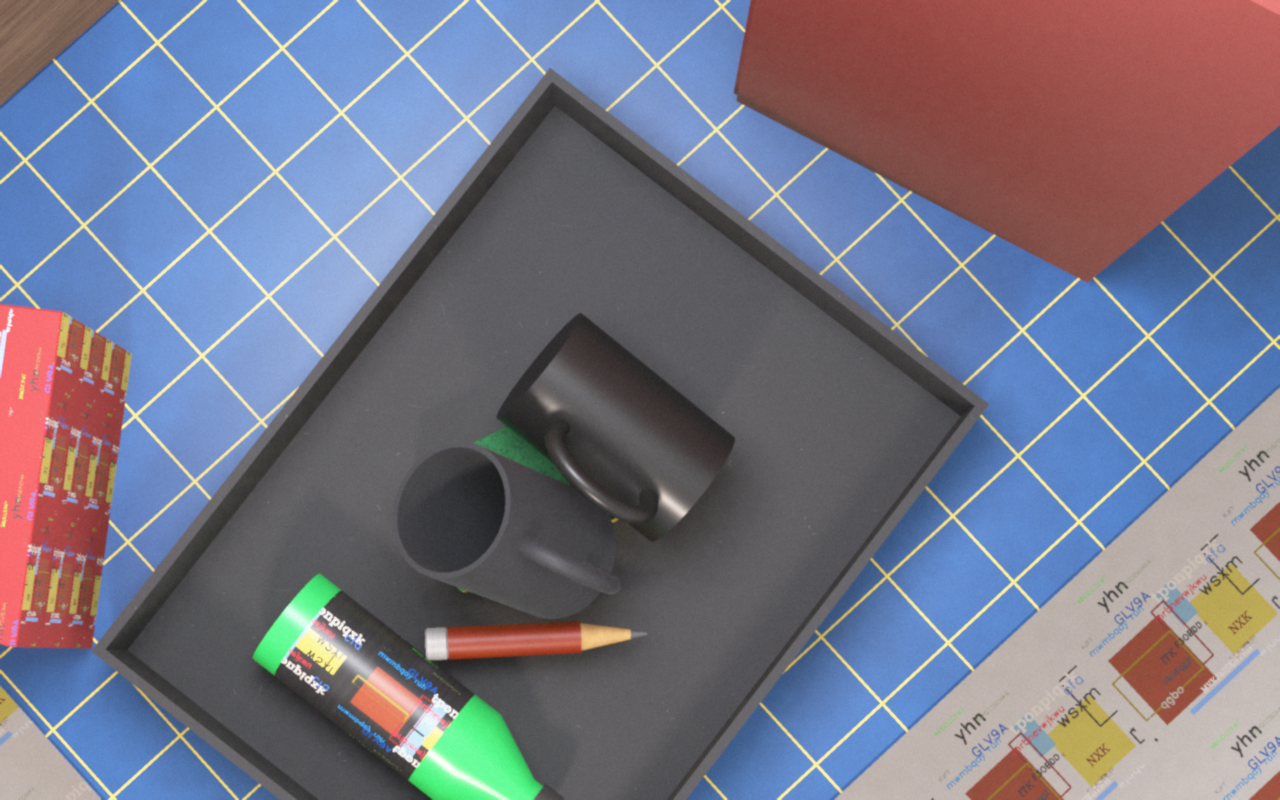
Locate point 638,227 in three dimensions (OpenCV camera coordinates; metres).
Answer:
(-0.001, -0.098, 1.717)

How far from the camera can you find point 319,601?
164.7 cm

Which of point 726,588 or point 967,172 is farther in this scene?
point 726,588

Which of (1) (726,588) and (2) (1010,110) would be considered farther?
(1) (726,588)

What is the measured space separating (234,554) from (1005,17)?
629mm

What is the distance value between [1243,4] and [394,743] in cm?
73.2

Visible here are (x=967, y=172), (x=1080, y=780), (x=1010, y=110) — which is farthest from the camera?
(x=1080, y=780)

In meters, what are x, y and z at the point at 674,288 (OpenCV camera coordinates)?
(0.019, -0.063, 1.715)

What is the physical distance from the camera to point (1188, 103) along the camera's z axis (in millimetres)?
1248

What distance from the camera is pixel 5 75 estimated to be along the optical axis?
1901 mm

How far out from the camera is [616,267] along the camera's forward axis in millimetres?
1715

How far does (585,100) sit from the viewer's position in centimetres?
165.1

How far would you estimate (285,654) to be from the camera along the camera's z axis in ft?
5.386

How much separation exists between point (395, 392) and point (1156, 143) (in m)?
0.532

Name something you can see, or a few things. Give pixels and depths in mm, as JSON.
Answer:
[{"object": "marker", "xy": [520, 639], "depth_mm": 1654}]

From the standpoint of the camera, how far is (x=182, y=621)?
169.8 cm

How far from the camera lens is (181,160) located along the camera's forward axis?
5.652 ft

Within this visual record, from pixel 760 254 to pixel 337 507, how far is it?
10.86 inches
